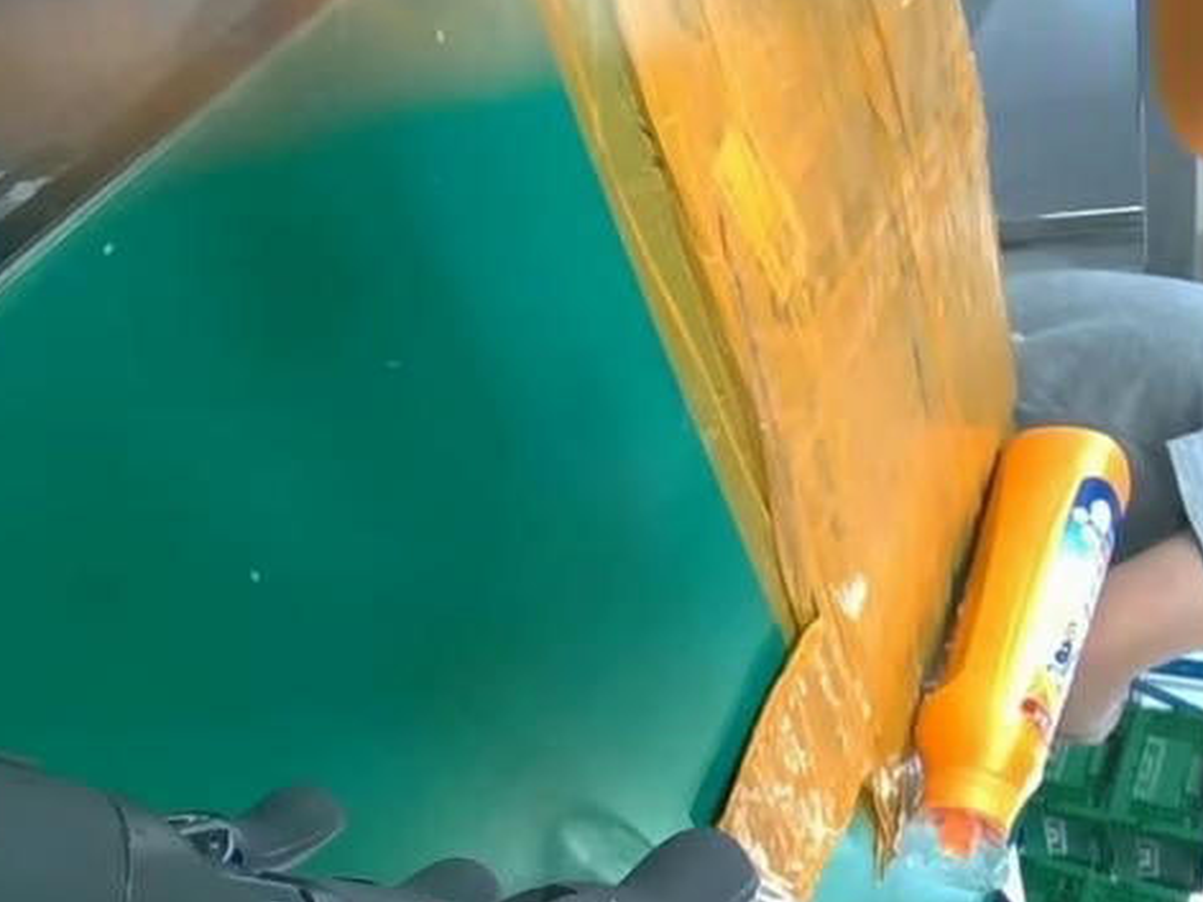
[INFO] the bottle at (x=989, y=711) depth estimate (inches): 23.8
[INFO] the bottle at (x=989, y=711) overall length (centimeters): 27.9
